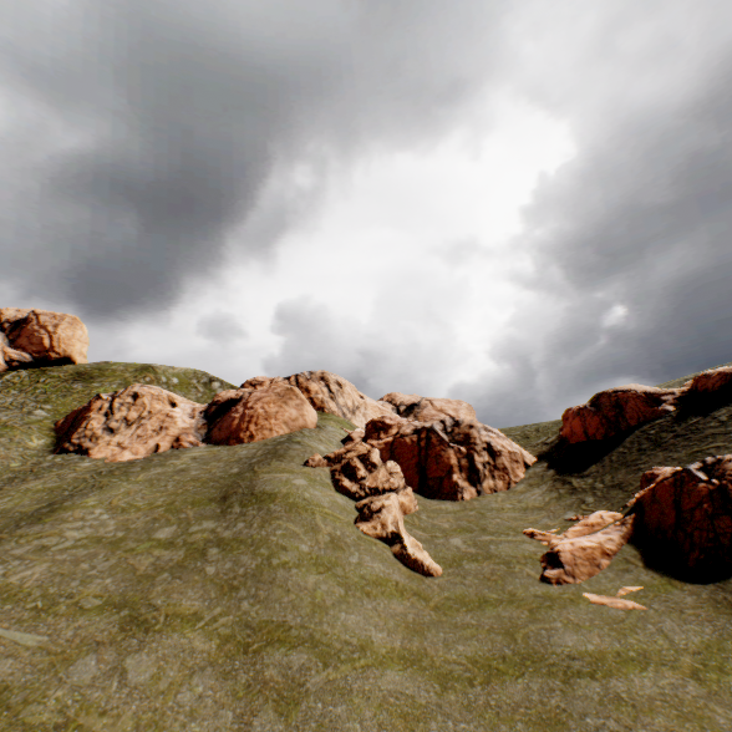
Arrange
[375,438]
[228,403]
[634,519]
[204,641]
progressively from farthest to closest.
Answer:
1. [228,403]
2. [375,438]
3. [634,519]
4. [204,641]

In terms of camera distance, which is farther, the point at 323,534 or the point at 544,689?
the point at 323,534

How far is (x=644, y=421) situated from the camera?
2536 cm

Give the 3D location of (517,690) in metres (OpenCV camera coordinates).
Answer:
(3.73, 7.98, 9.70)

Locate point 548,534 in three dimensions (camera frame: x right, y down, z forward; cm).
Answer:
(844, 782, 1816)

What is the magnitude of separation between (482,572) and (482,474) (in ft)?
36.9

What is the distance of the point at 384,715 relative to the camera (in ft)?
30.2

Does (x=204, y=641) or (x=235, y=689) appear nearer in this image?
(x=235, y=689)

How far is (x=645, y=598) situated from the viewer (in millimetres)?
12518

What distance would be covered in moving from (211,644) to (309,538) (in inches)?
212

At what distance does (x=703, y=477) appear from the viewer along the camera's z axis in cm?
1521

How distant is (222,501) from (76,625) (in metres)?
7.57

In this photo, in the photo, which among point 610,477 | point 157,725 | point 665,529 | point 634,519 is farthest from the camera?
point 610,477

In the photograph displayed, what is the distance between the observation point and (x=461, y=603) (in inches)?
538

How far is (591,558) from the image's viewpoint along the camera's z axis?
1492 cm

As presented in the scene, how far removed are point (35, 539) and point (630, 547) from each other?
24.0 meters

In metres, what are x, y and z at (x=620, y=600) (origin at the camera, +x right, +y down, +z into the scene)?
(8.25, 7.62, 12.66)

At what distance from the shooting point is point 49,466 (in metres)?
29.4

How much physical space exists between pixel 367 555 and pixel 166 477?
567 inches

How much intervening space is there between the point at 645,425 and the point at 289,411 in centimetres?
2584

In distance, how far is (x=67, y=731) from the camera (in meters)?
8.89

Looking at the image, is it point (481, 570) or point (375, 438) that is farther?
point (375, 438)

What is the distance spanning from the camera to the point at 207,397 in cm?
5678
